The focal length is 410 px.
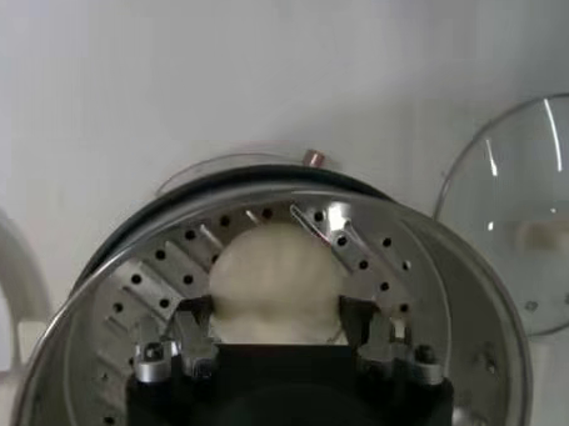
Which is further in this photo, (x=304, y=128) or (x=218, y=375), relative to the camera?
(x=304, y=128)

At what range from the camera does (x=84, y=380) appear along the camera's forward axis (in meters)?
0.249

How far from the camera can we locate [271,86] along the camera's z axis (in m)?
0.388

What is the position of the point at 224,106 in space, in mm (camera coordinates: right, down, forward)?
(-57, -100, 382)

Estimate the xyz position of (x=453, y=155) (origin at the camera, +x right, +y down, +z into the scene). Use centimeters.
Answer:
(17.8, -6.1, 44.7)

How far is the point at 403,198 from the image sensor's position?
445 mm

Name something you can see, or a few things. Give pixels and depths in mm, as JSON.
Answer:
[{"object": "cover", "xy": [552, 190], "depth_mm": 481}]

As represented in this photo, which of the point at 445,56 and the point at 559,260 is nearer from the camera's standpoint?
the point at 445,56

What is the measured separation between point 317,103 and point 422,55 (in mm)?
117

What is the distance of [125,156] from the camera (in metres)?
0.371

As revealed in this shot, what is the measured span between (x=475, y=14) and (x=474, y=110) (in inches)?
3.71

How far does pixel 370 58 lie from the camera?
0.404m

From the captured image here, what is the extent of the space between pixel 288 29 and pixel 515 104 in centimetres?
25.8

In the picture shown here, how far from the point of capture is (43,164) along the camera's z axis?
0.355 meters

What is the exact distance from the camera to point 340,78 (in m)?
0.402

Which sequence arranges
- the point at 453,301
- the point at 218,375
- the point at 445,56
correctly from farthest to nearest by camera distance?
the point at 445,56 > the point at 453,301 > the point at 218,375

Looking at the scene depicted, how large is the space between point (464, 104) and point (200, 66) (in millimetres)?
273

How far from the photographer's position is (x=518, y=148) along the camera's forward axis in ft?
1.509
